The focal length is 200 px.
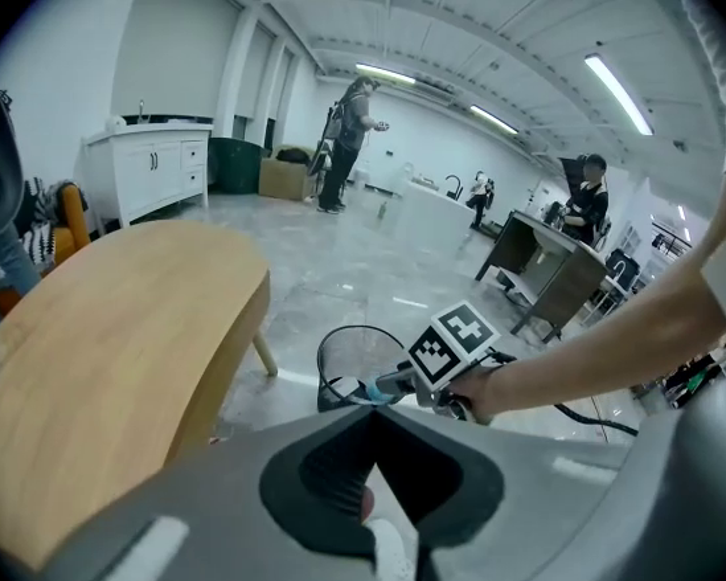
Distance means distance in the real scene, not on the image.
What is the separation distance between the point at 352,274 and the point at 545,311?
1343 mm

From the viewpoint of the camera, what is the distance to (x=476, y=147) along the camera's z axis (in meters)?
4.04

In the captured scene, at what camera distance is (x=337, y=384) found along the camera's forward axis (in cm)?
61.1

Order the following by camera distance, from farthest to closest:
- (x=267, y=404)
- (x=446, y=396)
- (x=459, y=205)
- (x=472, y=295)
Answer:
(x=459, y=205), (x=472, y=295), (x=267, y=404), (x=446, y=396)

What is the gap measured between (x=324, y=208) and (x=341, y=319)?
1853 millimetres

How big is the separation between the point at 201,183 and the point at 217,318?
2146mm

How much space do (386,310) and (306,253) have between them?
686mm

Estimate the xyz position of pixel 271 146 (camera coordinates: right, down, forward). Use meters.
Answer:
(-1.831, -2.910, 3.417)

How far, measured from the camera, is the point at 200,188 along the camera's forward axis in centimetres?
151.8

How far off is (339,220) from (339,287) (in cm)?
123.1

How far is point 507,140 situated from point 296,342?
625.5cm

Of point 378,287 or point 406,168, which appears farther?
point 406,168

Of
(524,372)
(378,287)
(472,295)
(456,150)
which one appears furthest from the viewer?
(456,150)

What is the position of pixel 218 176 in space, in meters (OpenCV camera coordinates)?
(-1.759, -1.416, 2.015)

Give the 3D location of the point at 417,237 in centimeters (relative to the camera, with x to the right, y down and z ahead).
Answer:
(55.4, -55.2, 200.2)

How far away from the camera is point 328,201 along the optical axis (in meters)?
2.30

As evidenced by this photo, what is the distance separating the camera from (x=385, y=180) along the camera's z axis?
4834 millimetres

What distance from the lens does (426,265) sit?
1.70 meters

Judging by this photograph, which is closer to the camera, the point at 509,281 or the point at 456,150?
the point at 509,281

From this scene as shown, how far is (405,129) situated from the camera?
405.6 centimetres

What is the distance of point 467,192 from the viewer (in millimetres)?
4722

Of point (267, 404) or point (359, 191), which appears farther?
point (359, 191)

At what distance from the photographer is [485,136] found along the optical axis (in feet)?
12.63
